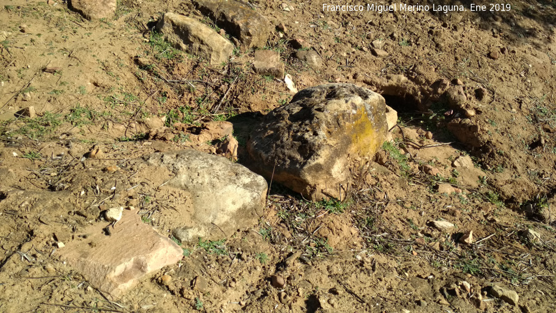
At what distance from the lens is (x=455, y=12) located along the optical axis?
6180mm

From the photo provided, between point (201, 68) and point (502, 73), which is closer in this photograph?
point (201, 68)

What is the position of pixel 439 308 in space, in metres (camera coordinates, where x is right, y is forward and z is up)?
(1.14, 2.93, -1.07)

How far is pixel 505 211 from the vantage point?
4.14 metres

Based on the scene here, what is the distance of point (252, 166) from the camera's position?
12.1ft

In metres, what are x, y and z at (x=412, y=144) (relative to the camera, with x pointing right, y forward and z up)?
(1.54, 4.75, 0.14)

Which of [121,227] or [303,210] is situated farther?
[303,210]

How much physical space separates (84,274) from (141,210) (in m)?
0.63

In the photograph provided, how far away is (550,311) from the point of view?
3059 mm

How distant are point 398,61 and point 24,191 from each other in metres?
4.53

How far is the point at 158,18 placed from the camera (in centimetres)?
491

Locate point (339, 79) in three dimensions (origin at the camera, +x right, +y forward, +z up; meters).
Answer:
(0.76, 5.14, 0.95)

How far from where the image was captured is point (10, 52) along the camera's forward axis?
4.04 m

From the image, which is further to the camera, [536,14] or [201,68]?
[536,14]

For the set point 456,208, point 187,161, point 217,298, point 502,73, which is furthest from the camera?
point 502,73

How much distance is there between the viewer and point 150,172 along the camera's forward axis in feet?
10.7

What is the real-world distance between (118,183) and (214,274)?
101cm

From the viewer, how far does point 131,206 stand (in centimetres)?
299

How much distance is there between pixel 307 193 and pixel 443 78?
9.31 ft

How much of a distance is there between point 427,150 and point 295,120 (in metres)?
1.87

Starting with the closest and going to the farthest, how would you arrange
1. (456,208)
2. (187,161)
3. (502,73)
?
(187,161) < (456,208) < (502,73)

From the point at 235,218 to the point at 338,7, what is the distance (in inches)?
162

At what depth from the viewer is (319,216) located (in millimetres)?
3447
